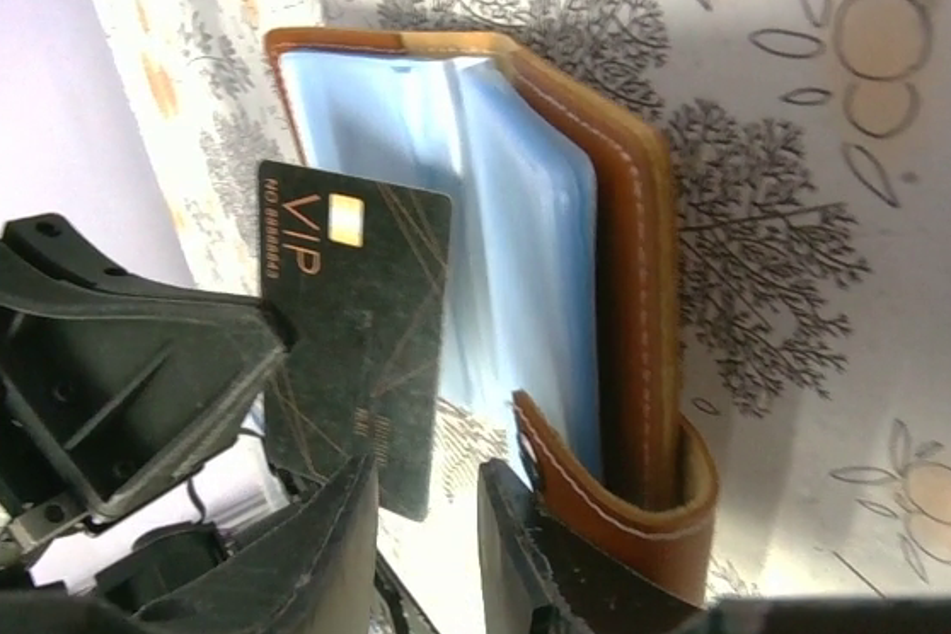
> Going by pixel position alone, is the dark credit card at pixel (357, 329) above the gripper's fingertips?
Yes.
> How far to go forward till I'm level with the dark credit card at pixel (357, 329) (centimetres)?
4.2 cm.
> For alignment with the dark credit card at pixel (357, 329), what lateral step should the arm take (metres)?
Left: 0.017 m.
